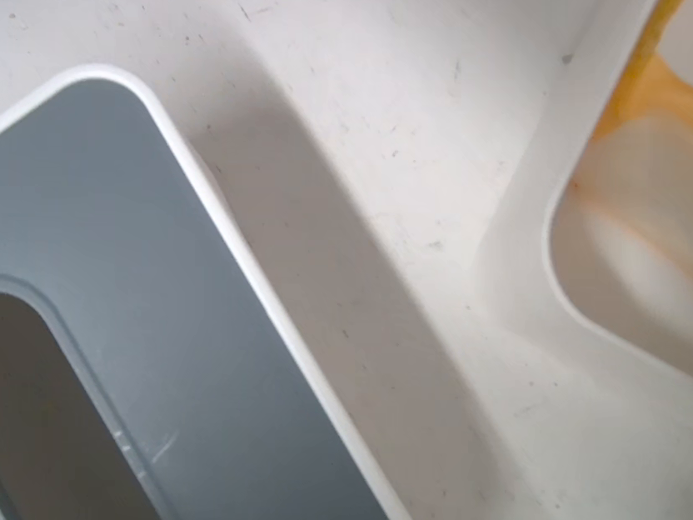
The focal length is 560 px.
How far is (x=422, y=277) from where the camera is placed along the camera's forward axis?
0.17m

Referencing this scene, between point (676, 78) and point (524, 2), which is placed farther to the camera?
point (524, 2)

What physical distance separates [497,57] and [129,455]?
150 millimetres

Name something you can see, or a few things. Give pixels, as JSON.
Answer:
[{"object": "grey slotted lid", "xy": [108, 446]}]

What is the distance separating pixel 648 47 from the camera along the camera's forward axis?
12.4cm

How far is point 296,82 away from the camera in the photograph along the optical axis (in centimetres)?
18.0

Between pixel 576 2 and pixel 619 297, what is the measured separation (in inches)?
3.31

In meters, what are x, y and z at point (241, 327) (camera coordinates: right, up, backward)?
(-0.023, -0.014, -0.116)

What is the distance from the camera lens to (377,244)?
175 mm

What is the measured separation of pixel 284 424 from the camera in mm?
115

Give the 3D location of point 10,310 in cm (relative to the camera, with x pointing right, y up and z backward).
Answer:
(-7.4, -1.0, -11.7)

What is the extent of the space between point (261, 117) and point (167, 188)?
66 mm

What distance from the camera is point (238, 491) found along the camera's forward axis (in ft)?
0.37

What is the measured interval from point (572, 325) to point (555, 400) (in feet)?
0.07

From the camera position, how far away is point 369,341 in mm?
172

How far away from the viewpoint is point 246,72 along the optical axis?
0.18 m

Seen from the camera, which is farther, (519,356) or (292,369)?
(519,356)
